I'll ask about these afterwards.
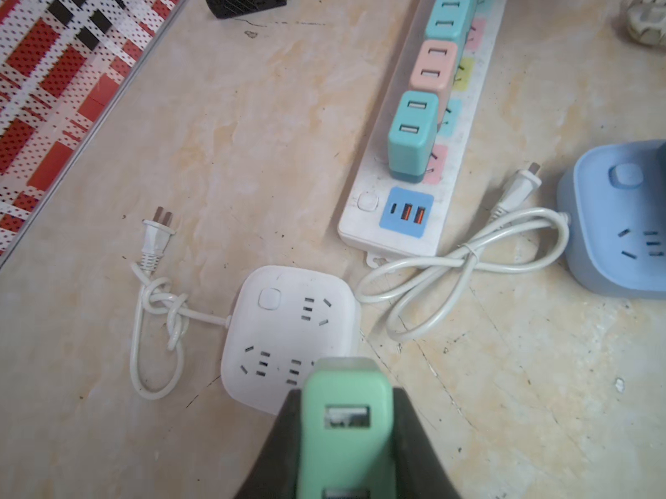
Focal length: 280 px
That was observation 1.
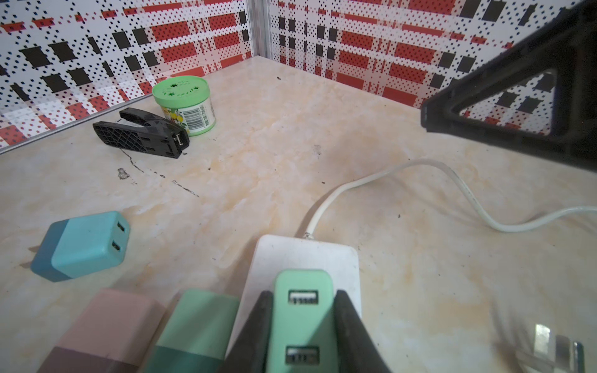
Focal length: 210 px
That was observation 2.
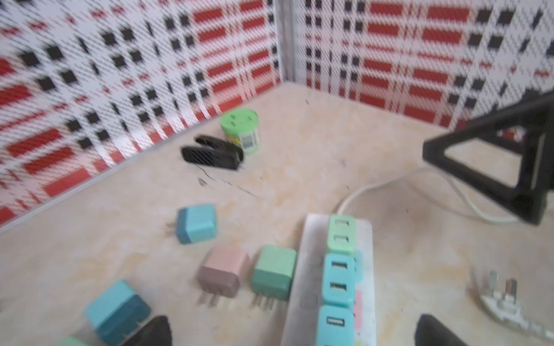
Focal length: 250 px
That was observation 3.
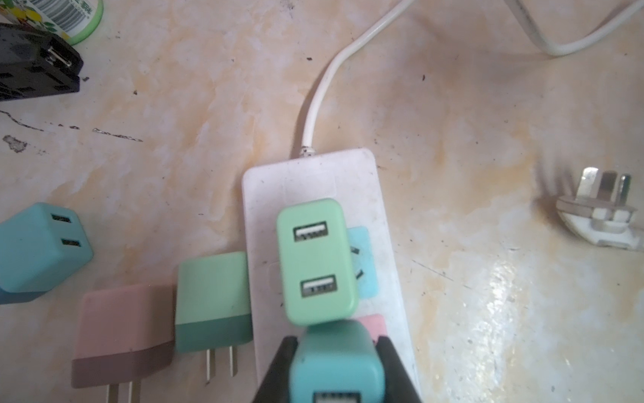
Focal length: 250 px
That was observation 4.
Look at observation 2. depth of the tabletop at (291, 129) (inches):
12.3
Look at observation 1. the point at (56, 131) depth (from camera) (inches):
16.3
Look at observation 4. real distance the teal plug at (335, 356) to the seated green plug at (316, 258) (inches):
1.2
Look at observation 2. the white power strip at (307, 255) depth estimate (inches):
6.1
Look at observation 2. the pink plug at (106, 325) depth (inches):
5.0
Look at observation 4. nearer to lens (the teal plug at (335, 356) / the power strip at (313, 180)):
teal plug
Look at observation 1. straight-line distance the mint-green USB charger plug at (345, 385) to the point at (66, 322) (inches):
14.6
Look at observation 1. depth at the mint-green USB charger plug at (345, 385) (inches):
3.0
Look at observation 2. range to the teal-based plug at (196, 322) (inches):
5.1
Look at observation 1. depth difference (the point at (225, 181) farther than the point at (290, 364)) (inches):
4.1
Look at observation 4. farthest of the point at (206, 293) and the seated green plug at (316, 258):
point at (206, 293)
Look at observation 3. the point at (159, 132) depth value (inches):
22.2
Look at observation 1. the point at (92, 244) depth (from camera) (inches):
13.2
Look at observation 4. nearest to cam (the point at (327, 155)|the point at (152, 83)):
point at (327, 155)
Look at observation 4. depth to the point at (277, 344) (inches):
5.0
